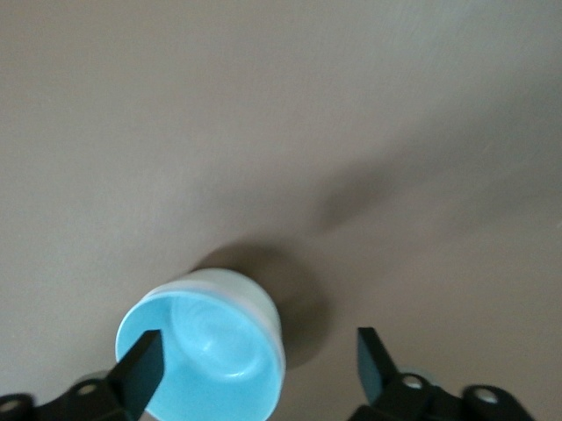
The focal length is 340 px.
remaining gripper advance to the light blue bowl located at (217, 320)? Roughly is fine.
Approximately 10 cm.
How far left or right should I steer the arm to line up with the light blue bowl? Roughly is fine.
Left 4 cm.
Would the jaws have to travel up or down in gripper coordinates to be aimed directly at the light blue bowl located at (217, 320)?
Down.
